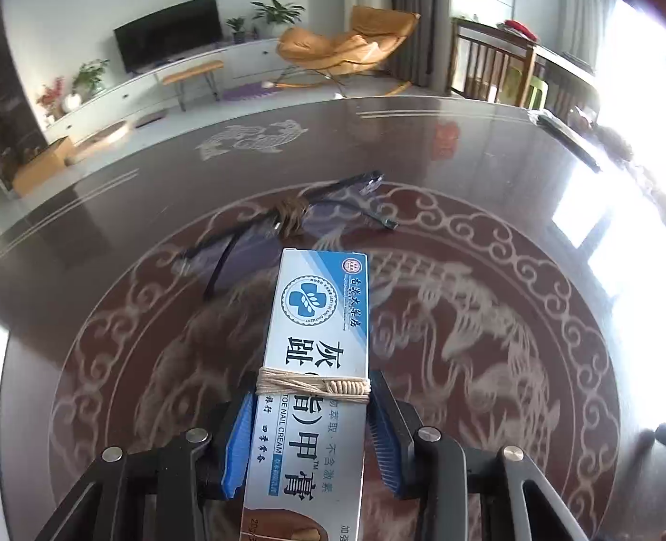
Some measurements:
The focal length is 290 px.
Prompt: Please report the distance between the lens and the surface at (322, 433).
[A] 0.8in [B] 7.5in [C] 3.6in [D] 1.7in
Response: [C] 3.6in

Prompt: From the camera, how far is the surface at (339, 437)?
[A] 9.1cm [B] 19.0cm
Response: [A] 9.1cm

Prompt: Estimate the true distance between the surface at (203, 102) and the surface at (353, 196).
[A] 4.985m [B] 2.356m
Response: [B] 2.356m

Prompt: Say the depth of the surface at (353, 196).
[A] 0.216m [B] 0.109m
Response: [A] 0.216m

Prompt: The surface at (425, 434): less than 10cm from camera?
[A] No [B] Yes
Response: [B] Yes

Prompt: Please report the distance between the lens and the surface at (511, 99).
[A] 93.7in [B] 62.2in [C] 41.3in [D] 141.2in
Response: [B] 62.2in

